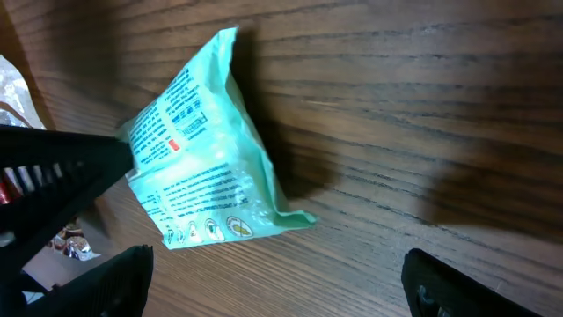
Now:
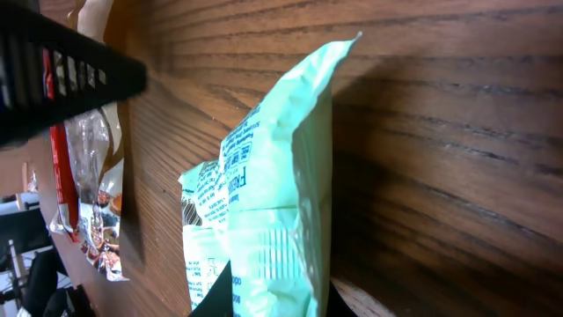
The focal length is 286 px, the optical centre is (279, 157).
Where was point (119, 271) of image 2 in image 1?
[89, 250]
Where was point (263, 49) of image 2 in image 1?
[147, 46]
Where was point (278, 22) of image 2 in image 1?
[151, 25]
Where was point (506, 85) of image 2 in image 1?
[281, 56]
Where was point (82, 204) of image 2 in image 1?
hidden
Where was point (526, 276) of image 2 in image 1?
[317, 157]
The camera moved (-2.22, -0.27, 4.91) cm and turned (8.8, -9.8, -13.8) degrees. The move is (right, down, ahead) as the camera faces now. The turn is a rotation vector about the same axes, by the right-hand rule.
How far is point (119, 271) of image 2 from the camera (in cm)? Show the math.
Match in image 1: (89, 250)
Lens distortion: small
Without the rotation = (89, 250) rotated by (-8.8, 9.8, 13.8) degrees = (125, 248)
Disparity in y = 248 − 271 = -23 px
Pixels from centre = 248 − 157 = 91 px
Depth = (focal length × move down − pixels from centre × move ahead) ÷ disparity = (286 × (-0.27) − 91 × 4.91) ÷ (-23) = (-77.22 − 446.81) ÷ (-23) = -524.03 ÷ (-23) = 22.8 cm
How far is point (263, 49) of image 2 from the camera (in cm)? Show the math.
Match in image 1: (147, 46)
Lens distortion: small
Without the rotation = (147, 46) rotated by (-8.8, 9.8, 13.8) degrees = (229, 79)
Disparity in x = 229 − 263 = -34 px
Pixels from centre = 229 − 279 = -50 px
Depth = (focal length × move right − pixels from centre × move ahead) ÷ disparity = (286 × (-2.22) − (-50) × 4.91) ÷ (-34) = (-634.92 − (-245.5)) ÷ (-34) = -389.42 ÷ (-34) = 11.5 cm
